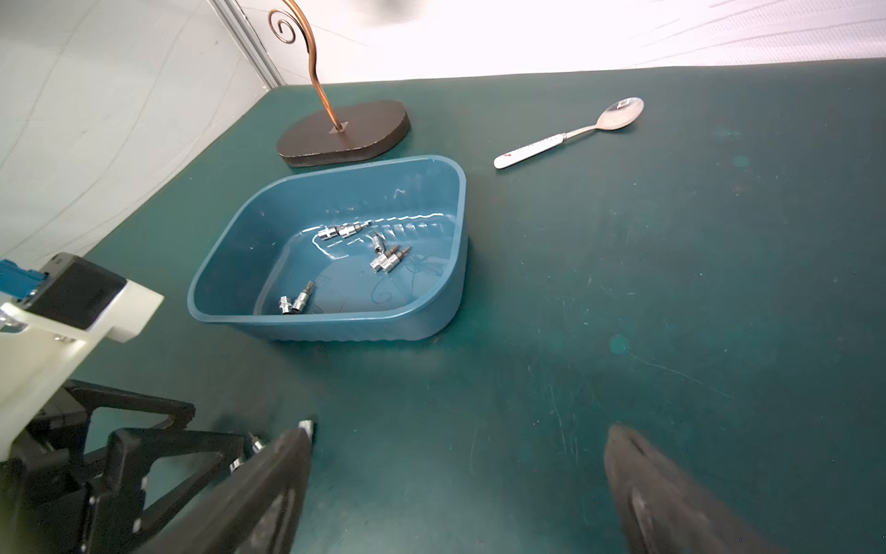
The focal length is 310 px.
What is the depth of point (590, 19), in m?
0.42
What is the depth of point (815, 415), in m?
0.19
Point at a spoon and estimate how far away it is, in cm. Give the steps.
Position in the image: (623, 112)
Endpoints: (502, 168), (643, 104)
Apparent span = sqrt((643 - 502)^2 + (168 - 104)^2) = 155 px
Actual span: about 18.2 cm
Depth = focal length * actual span / apparent span = 310 * 18.2 / 155 = 36.4 cm
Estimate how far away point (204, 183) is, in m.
0.54
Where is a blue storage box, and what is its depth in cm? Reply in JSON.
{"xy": [269, 255], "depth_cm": 35.4}
